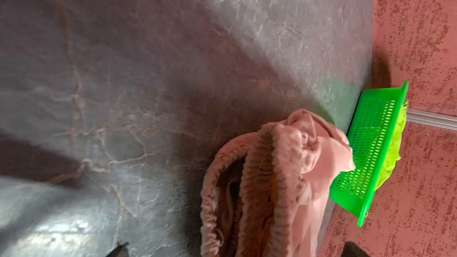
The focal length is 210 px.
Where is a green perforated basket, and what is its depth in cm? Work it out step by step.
Pixel: (380, 103)
Endpoints: (346, 209), (385, 88)
Apparent size = sqrt((385 - 346)**2 + (209 - 88)**2) = 127 px
Physical size ~ 31.3 cm
Distance from the camera = focal length * physical size / apparent size = 210 * 31.3 / 127 = 51.8 cm
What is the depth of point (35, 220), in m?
0.091
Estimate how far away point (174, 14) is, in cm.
11.7
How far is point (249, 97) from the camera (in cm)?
19.2
